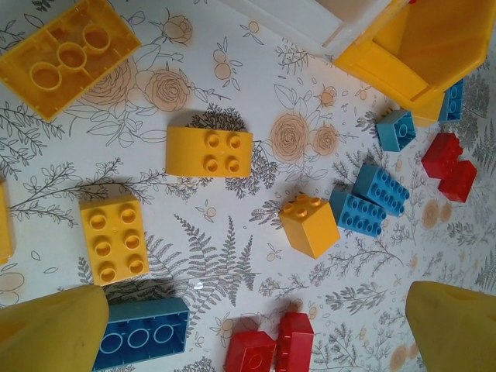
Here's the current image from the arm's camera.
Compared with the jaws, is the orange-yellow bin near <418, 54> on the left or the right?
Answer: right
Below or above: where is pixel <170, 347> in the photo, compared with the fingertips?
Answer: below
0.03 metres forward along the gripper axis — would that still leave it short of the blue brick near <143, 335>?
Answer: yes
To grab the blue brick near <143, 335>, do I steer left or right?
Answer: left
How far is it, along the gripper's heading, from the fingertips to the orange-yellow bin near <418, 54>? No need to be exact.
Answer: 0.25 metres
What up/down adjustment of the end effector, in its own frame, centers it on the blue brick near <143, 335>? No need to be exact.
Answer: 0.10 metres down
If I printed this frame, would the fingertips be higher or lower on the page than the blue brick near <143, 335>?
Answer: higher
